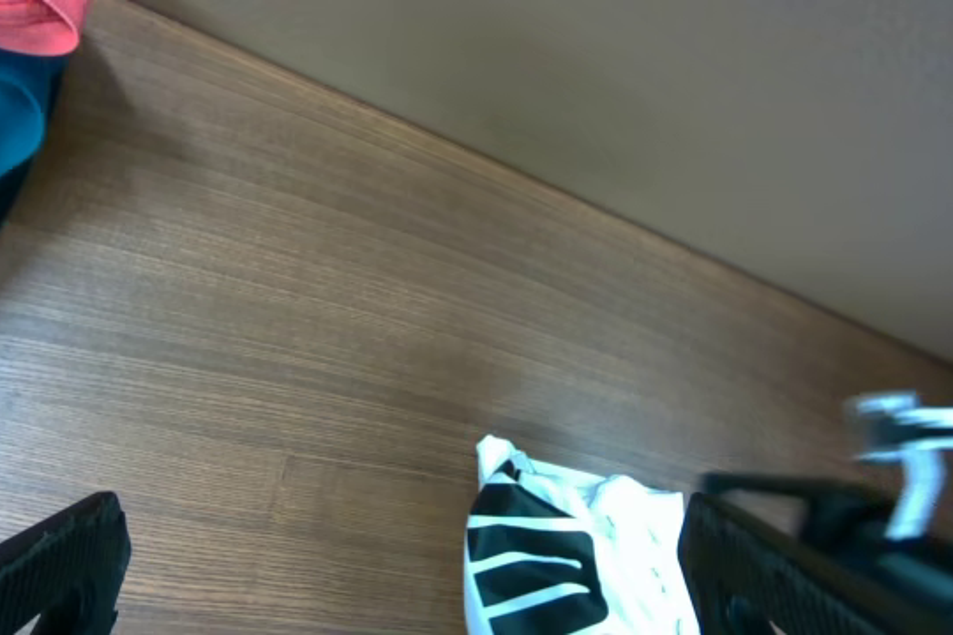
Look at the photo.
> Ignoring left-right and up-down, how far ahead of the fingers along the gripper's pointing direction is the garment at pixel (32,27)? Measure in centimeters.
~21.1 cm.
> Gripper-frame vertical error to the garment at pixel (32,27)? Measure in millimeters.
Up: 78 mm.
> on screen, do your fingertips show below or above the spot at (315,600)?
Above.
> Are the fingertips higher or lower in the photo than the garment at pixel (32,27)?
Lower.
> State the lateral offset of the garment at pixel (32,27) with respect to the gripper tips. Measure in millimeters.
Left: 167 mm.
